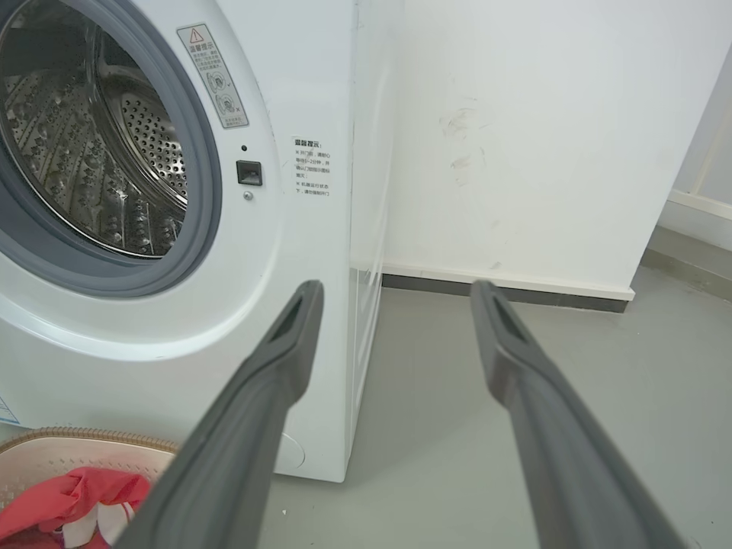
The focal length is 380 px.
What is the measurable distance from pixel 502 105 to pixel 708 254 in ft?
3.393

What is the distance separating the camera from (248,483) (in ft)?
0.216

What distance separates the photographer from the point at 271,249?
39.0cm

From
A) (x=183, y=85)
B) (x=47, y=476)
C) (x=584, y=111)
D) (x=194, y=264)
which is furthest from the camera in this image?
(x=584, y=111)

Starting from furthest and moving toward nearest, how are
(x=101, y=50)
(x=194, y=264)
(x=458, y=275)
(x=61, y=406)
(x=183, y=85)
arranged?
(x=458, y=275) > (x=101, y=50) > (x=61, y=406) > (x=194, y=264) > (x=183, y=85)

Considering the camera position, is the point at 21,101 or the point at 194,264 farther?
the point at 21,101

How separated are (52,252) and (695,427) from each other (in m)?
1.087

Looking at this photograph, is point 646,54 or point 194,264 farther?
point 646,54

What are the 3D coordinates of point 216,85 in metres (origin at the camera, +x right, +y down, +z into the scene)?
(-0.126, -0.161, 0.324)

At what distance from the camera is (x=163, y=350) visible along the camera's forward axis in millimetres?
482

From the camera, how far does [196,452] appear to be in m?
0.066

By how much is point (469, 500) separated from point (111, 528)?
47.2cm

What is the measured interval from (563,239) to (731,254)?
2.785 ft

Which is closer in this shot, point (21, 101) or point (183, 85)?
point (183, 85)

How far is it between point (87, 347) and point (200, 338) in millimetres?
163

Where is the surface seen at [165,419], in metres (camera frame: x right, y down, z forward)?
(-0.279, 0.203, 0.543)

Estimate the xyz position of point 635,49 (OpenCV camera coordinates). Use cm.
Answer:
(55.5, -46.6, 72.0)

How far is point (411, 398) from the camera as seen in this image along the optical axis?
0.740m

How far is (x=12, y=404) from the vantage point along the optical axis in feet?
1.929

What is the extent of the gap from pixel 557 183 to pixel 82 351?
95.5 centimetres

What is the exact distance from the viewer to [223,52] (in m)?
0.309

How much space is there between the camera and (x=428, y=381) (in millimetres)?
776

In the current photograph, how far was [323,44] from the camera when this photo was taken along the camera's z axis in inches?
10.93
